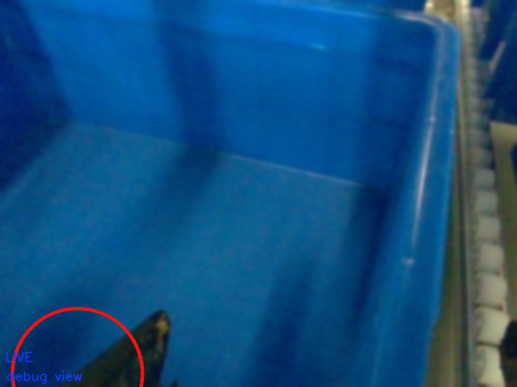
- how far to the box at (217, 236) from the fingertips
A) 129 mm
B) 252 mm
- B
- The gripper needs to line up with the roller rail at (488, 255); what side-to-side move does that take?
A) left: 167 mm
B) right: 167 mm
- B
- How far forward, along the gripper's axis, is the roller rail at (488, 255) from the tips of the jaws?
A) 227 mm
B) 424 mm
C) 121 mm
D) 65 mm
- A
